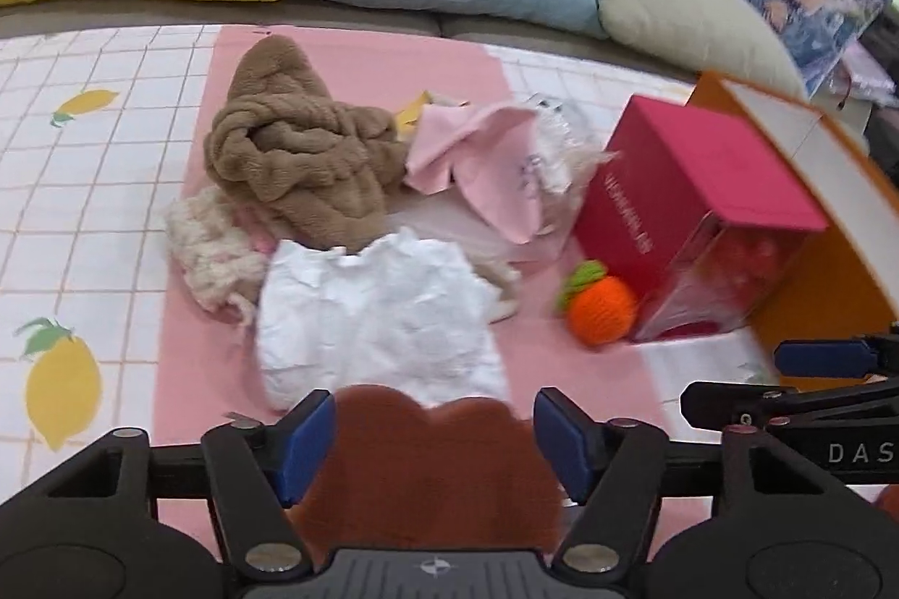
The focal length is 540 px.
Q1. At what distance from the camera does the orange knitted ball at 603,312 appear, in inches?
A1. 13.0

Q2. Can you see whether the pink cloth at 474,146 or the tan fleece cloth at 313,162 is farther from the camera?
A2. pink cloth

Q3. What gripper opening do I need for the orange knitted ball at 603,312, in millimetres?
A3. 47

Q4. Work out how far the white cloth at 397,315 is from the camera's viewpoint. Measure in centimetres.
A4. 25.5

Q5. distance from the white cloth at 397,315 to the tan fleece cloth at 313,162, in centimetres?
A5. 9.2

